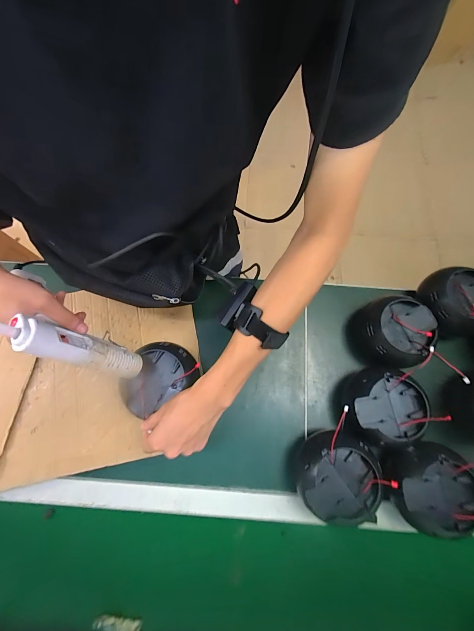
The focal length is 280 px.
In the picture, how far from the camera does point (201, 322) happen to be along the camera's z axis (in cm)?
56.3

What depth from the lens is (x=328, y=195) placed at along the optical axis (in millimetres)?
258

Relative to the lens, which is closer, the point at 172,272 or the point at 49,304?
the point at 49,304

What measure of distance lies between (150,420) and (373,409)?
0.349 metres

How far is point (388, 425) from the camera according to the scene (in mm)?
445

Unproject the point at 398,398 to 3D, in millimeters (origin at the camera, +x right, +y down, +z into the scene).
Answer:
(269, 138, 466)

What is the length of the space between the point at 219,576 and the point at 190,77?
66.6cm

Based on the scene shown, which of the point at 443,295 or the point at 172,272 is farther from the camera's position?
the point at 443,295

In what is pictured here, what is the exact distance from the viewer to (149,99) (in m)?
0.193

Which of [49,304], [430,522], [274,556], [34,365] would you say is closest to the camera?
[49,304]

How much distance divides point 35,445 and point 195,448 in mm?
331

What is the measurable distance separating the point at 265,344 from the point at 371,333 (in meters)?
0.267

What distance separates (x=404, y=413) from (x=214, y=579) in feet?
1.400

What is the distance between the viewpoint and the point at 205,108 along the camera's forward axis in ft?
0.637

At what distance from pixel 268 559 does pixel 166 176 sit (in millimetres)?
586

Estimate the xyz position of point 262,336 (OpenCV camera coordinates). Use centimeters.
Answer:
(3.0, 2.5, 32.7)

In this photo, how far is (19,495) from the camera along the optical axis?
1.567ft

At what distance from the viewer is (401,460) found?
0.454 meters

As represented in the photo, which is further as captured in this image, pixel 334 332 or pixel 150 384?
pixel 334 332

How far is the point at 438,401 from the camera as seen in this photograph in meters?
0.530

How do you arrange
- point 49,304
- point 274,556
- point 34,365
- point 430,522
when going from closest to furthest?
point 49,304 → point 430,522 → point 274,556 → point 34,365

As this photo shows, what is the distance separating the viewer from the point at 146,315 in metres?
0.565

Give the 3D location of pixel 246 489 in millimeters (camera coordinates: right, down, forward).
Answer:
(16, 301, 484)
